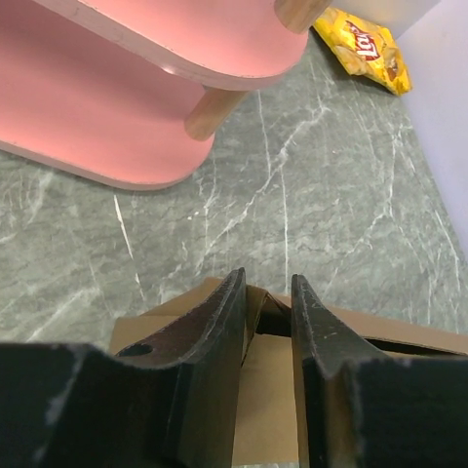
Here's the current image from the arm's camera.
Operator: Could you tell me how far to the left or right the cardboard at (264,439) is from the fingers? [cm] Count right as positive.
Robot: -0.3
